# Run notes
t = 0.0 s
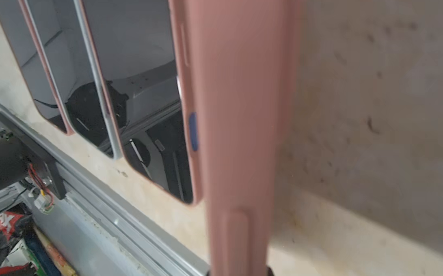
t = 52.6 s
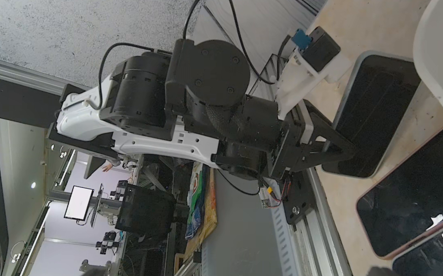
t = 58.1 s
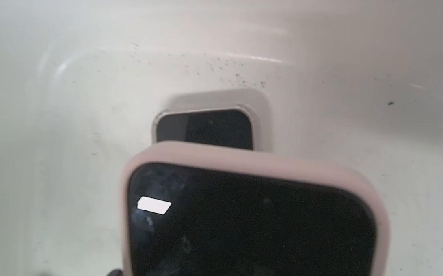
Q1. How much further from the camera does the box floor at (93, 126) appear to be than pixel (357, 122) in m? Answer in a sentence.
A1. How much farther the box floor at (93, 126) is than pixel (357, 122) from the camera: 0.069 meters.

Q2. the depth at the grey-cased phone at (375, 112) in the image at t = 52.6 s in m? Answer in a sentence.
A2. The grey-cased phone at (375, 112) in the image at t = 52.6 s is at a depth of 0.293 meters.

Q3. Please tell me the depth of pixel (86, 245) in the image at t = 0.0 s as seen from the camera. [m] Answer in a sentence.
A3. Measured from the camera, pixel (86, 245) in the image at t = 0.0 s is 0.406 meters away.

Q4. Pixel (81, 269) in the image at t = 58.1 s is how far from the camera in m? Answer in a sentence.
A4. Looking through the camera, pixel (81, 269) in the image at t = 58.1 s is about 0.241 meters away.

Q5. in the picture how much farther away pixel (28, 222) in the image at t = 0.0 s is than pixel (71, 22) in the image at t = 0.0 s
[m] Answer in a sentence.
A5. The depth gap between pixel (71, 22) in the image at t = 0.0 s and the farther pixel (28, 222) in the image at t = 0.0 s is 0.569 meters.

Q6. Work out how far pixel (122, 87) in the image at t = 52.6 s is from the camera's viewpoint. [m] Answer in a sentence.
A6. Pixel (122, 87) in the image at t = 52.6 s is at a depth of 0.282 meters.

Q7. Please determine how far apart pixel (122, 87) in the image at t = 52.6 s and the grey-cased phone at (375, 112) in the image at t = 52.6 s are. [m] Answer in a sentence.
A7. The distance of pixel (122, 87) in the image at t = 52.6 s from the grey-cased phone at (375, 112) in the image at t = 52.6 s is about 0.273 meters.

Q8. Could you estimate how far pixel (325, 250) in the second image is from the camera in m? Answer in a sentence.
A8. Pixel (325, 250) in the second image appears at a camera distance of 0.381 meters.

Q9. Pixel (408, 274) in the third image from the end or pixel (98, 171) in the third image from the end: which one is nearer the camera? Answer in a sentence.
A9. From the camera's viewpoint, the closer of pixel (408, 274) in the third image from the end and pixel (98, 171) in the third image from the end is pixel (408, 274) in the third image from the end.

